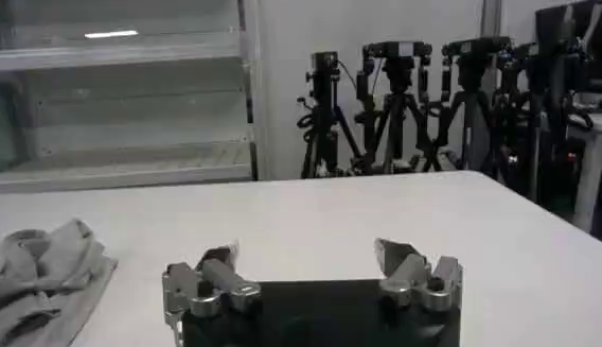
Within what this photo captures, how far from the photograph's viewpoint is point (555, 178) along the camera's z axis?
1.256 meters

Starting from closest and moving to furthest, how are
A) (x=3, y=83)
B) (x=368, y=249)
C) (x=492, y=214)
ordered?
(x=368, y=249), (x=492, y=214), (x=3, y=83)

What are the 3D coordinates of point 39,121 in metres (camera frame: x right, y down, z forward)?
(-1.040, -0.206, 1.384)

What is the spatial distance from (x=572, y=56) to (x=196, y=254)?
4.274ft

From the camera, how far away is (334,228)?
0.503m

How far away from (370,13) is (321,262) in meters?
1.418

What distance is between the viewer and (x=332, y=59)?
105.5 centimetres

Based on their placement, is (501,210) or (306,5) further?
(306,5)

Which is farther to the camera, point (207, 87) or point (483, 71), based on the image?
point (207, 87)

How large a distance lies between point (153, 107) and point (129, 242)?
103.9cm

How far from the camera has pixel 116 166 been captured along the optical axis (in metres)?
1.200

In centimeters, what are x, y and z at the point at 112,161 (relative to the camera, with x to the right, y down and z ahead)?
(-68.2, -4.2, 126.7)

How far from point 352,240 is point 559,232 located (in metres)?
0.266

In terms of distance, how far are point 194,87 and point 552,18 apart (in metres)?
1.566

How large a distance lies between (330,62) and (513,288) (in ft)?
2.777

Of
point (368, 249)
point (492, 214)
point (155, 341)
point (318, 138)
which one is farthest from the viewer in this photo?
point (318, 138)

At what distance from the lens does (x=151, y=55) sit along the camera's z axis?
1015mm

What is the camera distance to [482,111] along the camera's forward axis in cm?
123.9

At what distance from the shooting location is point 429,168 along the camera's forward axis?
4.366 feet

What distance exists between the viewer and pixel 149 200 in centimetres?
66.6

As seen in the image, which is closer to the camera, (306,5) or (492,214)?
(492,214)

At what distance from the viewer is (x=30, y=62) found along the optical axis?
0.992 m

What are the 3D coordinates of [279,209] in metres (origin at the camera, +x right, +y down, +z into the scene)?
(-0.036, 0.060, 0.581)
